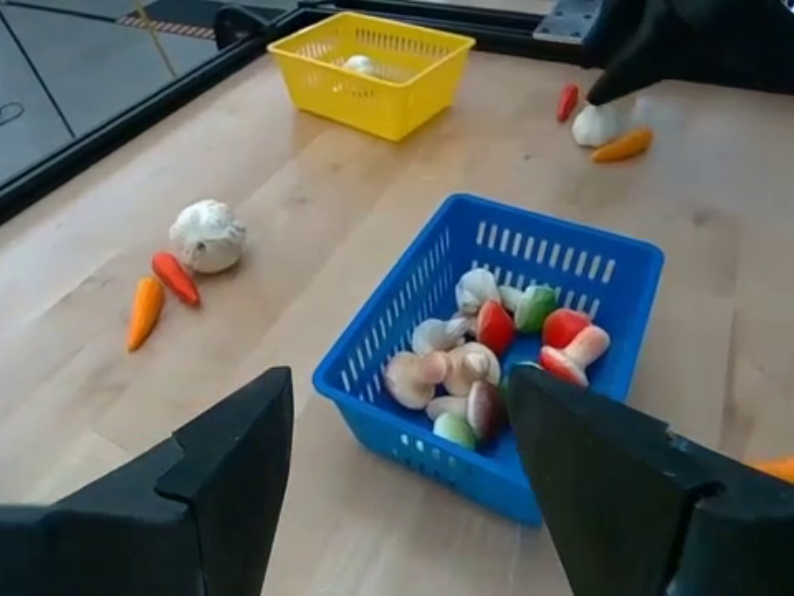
> how much further does the gripper need to advance to be level with the blue basket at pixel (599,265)
In inches, please. Say it as you would aloud.
Seven inches
> In which direction and by how much should the end effector translate sideways to align with the blue basket in inches? Say it as you would aloud.
Five inches right
> Report the distance the garlic bulb at pixel (205,234) lies ahead of the fingertips along the gripper's heading. In inches, please. Say it as you would aloud.
Nine inches
> How deep is the toy mushroom at pixel (416,373) relative to the fingertips, in the gripper's pointing direction in inches? Say it as you would aloud.
Five inches
